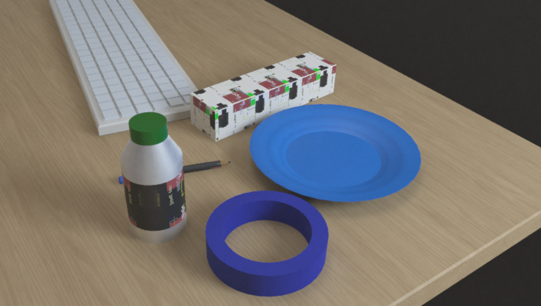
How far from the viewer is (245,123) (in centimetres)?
62.7

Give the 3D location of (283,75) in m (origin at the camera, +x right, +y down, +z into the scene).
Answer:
(0.016, -0.093, 0.659)

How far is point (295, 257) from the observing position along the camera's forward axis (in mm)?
436

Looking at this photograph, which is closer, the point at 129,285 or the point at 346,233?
the point at 129,285

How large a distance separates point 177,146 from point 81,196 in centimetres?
13.3

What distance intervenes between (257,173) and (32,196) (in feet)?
0.718

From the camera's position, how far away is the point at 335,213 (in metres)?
0.518

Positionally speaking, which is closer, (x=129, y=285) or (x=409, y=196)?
(x=129, y=285)

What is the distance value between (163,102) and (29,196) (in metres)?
0.188

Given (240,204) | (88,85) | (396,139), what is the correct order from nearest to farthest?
(240,204) → (396,139) → (88,85)

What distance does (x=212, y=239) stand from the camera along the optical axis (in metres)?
0.450

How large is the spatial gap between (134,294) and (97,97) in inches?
11.59

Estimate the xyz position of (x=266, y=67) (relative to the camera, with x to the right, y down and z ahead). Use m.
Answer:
(-0.004, -0.105, 0.674)

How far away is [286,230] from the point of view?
497mm

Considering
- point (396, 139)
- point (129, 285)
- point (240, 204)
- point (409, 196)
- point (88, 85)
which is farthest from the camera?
point (88, 85)

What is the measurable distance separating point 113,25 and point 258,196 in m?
0.460

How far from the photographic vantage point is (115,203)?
518 mm

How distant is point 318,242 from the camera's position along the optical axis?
0.451 metres

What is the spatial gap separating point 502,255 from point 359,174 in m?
0.558

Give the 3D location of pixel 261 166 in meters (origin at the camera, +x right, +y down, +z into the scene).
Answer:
(-0.009, 0.013, 0.547)

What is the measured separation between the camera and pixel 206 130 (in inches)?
24.24

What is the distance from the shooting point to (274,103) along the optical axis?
64.5 cm
